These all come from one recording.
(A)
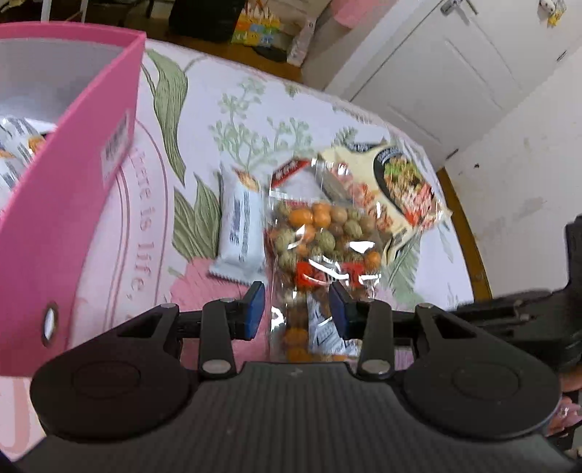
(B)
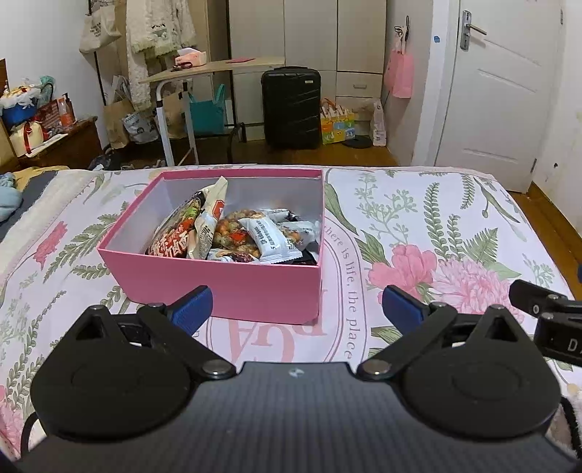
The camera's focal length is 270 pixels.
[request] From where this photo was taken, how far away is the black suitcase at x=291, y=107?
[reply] Depth: 157.8 cm.
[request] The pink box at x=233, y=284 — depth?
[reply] Somewhere near 28.5 cm.
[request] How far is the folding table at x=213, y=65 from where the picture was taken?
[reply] The camera is 97.8 cm from the folding table at x=213, y=65.
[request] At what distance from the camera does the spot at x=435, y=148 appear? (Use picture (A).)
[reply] It's 148.4 cm away.
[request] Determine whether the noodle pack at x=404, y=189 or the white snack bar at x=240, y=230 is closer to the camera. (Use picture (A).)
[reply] Going with the white snack bar.
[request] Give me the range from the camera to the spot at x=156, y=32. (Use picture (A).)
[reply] The camera is 101.6 cm from the spot at x=156, y=32.
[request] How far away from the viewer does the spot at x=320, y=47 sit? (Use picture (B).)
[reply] Estimated at 151.8 cm.
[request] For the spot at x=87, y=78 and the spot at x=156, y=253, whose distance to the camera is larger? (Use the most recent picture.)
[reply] The farther one is the spot at x=87, y=78.
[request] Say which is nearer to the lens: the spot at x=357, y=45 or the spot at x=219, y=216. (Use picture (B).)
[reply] The spot at x=219, y=216 is closer to the camera.
